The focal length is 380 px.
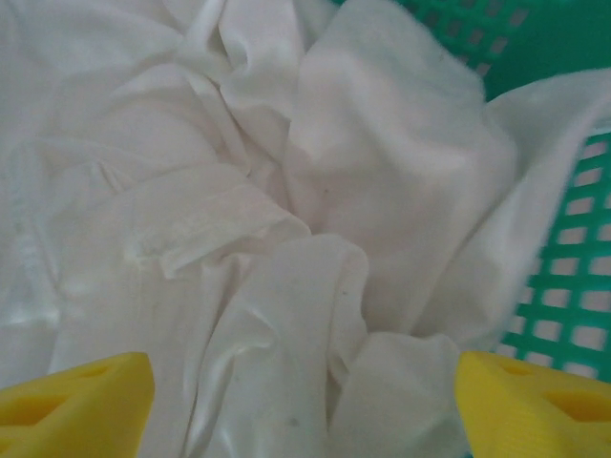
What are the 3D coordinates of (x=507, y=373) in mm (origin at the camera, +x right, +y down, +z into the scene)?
(42, 29, 75)

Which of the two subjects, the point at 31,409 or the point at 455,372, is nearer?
the point at 31,409

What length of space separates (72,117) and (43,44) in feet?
0.108

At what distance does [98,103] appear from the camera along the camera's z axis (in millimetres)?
181

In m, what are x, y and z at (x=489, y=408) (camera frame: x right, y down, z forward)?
(0.040, 0.038, 0.078)

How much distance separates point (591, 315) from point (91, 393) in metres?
0.121

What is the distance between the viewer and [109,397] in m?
0.074

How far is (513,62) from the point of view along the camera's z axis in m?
0.156

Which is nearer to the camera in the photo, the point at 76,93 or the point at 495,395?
the point at 495,395

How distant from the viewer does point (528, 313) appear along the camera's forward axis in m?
0.118

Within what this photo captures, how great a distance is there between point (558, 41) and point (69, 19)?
0.207m

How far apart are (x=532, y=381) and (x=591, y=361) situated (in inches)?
1.47

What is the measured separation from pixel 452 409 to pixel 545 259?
5.8 cm

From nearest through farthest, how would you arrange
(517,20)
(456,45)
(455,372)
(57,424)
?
(57,424) → (455,372) → (517,20) → (456,45)

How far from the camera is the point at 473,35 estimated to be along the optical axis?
15.8 cm

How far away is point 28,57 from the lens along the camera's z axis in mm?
168

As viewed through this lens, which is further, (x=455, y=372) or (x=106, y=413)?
(x=455, y=372)

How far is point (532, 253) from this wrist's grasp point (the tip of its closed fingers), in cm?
7.6

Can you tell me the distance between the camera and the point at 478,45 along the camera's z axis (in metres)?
0.161

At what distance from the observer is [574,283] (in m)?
0.107

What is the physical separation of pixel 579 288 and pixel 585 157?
0.045 metres

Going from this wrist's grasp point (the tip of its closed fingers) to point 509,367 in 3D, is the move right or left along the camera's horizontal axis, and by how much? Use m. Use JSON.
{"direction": "right", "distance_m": 0.044}

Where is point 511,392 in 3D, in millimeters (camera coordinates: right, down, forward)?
(40, 31, 70)

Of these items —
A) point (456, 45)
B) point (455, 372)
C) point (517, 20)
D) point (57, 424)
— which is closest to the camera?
point (57, 424)

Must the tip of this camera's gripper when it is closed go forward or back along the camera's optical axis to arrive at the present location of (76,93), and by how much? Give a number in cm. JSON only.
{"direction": "forward", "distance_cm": 8.9}

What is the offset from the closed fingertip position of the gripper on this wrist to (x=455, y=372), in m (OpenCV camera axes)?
(0.043, 0.005, 0.011)

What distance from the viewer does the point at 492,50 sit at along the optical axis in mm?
159
